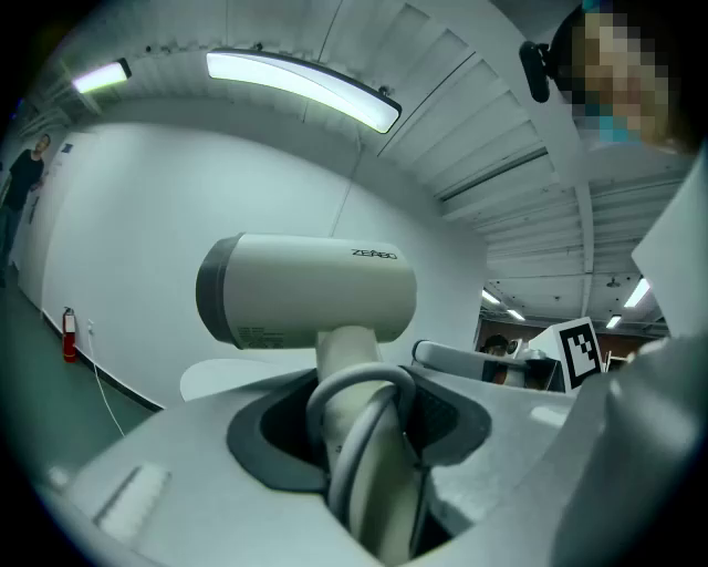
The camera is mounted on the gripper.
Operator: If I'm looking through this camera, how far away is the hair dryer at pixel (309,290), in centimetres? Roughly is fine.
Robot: The camera is 10 centimetres from the hair dryer at pixel (309,290).
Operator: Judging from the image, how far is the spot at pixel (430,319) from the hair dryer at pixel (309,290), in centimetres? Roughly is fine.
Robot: About 154 centimetres, straight-line.
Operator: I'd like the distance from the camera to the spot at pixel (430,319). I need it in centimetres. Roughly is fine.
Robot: Close to 142 centimetres.
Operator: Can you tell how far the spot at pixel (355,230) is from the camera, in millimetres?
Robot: Somewhere near 1183 millimetres.
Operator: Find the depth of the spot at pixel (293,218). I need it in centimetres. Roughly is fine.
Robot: 103 centimetres.
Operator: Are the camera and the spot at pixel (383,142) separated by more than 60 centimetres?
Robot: yes
